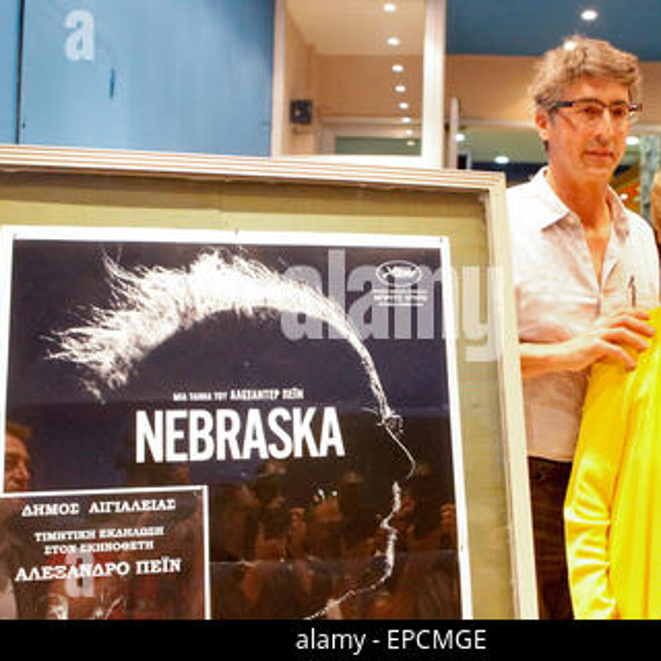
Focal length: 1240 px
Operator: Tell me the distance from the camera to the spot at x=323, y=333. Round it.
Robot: 1.7m
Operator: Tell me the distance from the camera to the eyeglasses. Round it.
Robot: 2.1m
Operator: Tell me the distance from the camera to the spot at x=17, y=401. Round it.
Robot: 1.6m
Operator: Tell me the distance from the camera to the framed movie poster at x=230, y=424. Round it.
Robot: 1.6m
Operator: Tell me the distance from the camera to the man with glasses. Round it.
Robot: 2.2m
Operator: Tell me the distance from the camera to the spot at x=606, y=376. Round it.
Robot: 2.0m
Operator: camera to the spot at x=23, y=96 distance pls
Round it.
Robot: 2.8m
